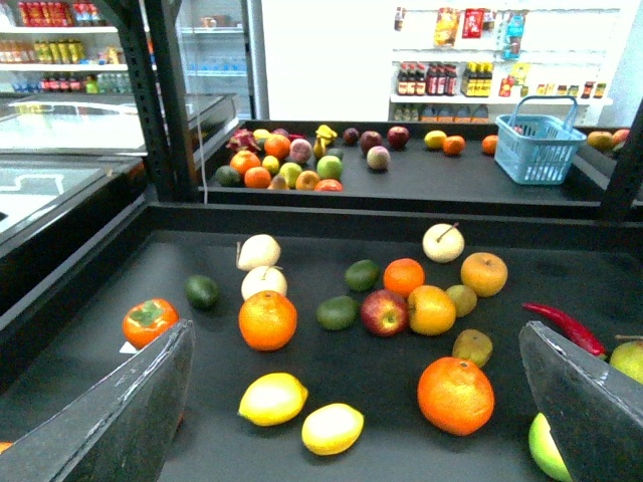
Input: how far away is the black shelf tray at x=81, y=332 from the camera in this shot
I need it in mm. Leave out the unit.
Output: 719
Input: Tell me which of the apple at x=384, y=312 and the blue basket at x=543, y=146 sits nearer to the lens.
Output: apple
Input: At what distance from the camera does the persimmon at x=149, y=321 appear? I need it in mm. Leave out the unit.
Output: 647
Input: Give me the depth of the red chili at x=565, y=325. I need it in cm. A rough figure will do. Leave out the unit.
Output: 70
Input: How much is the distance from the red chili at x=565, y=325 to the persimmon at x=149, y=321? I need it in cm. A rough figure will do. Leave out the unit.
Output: 71
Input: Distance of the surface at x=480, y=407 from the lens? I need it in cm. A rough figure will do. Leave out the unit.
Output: 50
